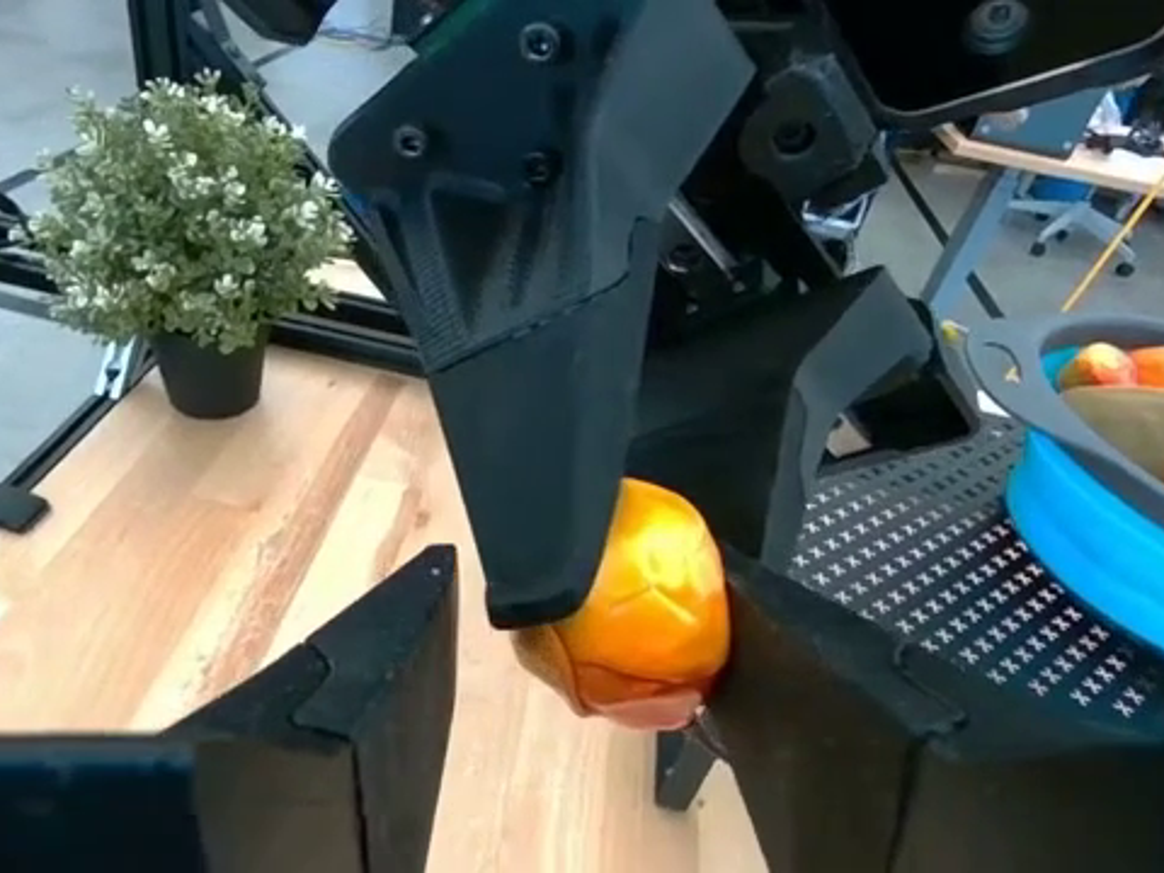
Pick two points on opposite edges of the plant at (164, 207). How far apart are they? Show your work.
Physical size ~ 17.1 cm
Opposite edges: (52, 197), (344, 223)
Size in the image = sqrt((344 - 52)**2 + (223 - 197)**2) = 293 px
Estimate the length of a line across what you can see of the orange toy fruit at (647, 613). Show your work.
Physical size ~ 2.7 cm
Opposite edges: (577, 712), (707, 531)
Size in the image = sqrt((707 - 577)**2 + (712 - 531)**2) = 223 px
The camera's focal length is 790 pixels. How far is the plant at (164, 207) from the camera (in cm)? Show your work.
Distance = focal length * physical size / size in the image = 790 * 17.1 / 293 = 46.1 cm
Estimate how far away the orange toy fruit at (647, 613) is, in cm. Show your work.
Distance = focal length * physical size / size in the image = 790 * 2.7 / 223 = 9.6 cm
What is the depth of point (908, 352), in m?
0.138
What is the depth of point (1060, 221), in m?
3.436
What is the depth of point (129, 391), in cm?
57.5
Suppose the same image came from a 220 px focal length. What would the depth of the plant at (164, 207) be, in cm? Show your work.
Distance = focal length * physical size / size in the image = 220 * 17.1 / 293 = 12.8 cm
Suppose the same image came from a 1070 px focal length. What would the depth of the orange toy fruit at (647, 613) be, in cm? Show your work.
Distance = focal length * physical size / size in the image = 1070 * 2.7 / 223 = 13.0 cm
